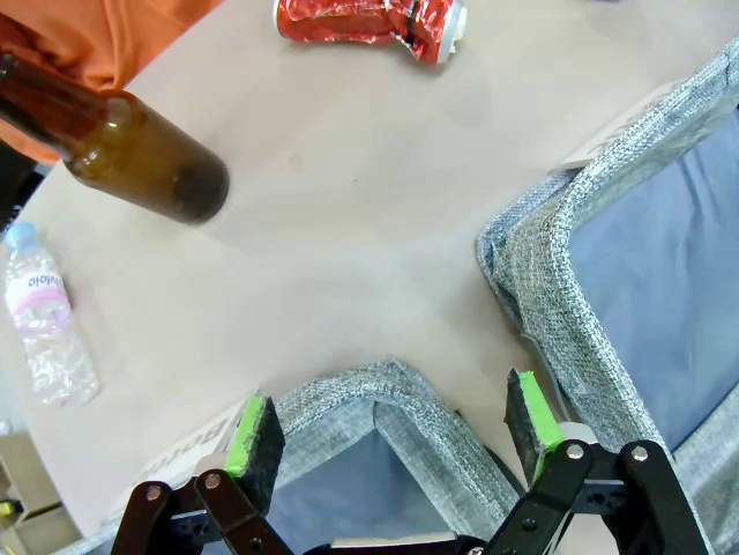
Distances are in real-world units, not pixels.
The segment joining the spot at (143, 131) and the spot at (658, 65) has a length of 35.4 cm.
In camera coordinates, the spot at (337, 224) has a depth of 26.2 cm.
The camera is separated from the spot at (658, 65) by 23.3 cm.
